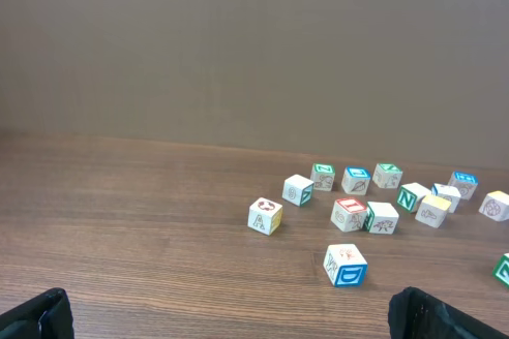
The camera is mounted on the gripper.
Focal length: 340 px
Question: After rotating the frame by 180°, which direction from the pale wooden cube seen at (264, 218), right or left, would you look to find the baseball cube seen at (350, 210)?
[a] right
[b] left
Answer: [b] left

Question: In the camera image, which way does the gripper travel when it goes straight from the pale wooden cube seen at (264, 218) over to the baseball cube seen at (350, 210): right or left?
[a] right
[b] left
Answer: [a] right

